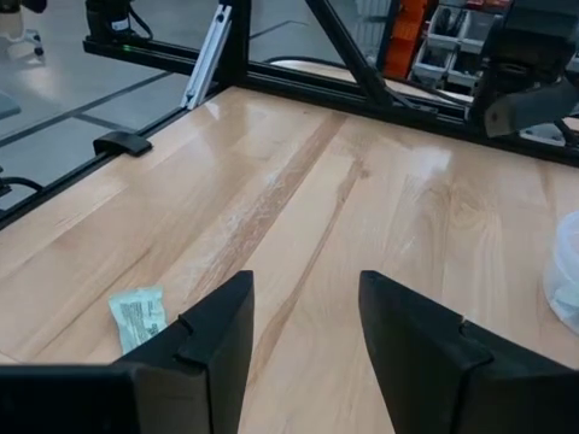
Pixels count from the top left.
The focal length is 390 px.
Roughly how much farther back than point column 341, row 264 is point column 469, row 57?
1.524 m
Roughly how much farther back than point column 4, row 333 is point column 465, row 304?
0.062 m
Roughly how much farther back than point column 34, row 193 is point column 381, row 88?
0.185 m
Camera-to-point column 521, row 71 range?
0.450 m
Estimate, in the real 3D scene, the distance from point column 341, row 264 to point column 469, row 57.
1.876 m
